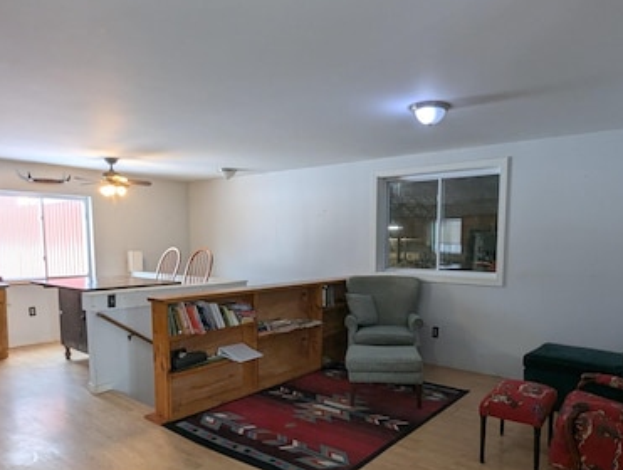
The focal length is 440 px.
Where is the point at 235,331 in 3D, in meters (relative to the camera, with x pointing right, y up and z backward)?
(-0.68, -0.93, -4.07)

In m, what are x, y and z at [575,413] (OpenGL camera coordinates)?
(1.54, -1.04, -2.33)

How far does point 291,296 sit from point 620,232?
321cm

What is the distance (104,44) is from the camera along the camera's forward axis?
248cm

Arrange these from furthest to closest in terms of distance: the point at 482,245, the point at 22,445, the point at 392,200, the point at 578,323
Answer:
the point at 392,200, the point at 482,245, the point at 578,323, the point at 22,445

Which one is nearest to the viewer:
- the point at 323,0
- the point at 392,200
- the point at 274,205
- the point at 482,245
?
the point at 323,0

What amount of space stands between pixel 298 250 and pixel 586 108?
401 cm

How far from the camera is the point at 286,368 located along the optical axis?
176 inches

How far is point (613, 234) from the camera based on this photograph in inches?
150

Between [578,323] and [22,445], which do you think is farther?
[578,323]

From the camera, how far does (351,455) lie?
282cm

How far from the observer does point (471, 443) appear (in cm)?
295

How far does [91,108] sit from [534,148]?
3.96 meters

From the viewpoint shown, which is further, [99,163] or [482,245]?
[99,163]

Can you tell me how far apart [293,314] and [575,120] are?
319 centimetres

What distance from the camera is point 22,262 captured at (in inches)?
246

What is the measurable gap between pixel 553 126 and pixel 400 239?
84.5 inches

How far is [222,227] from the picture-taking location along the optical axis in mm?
7542

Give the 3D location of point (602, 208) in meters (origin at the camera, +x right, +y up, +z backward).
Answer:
(2.69, 0.22, -3.88)

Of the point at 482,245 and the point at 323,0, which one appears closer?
the point at 323,0

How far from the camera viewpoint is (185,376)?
11.8 feet

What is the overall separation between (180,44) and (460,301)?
3695 mm

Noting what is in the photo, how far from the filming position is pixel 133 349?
4.23 m
